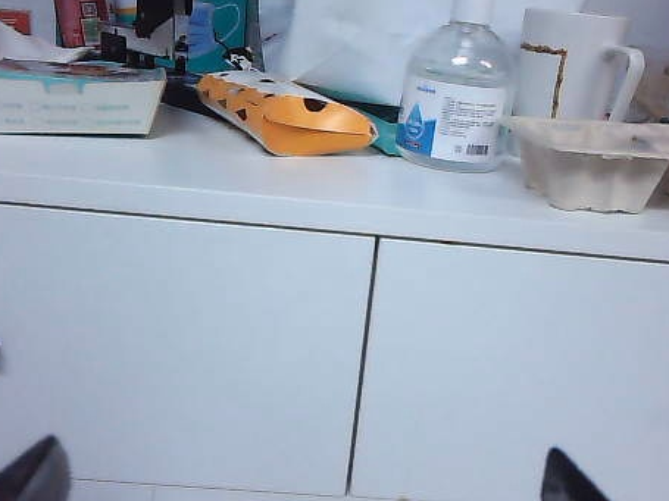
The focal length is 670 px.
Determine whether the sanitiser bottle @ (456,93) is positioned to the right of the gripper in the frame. yes
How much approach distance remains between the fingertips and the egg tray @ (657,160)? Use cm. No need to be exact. 31 centimetres
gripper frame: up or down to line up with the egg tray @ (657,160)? down
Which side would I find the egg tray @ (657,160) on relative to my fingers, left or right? right
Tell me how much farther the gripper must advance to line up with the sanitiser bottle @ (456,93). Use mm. 389 millimetres
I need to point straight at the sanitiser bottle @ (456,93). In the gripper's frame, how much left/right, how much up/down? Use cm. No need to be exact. 7 centimetres right / 11 centimetres down
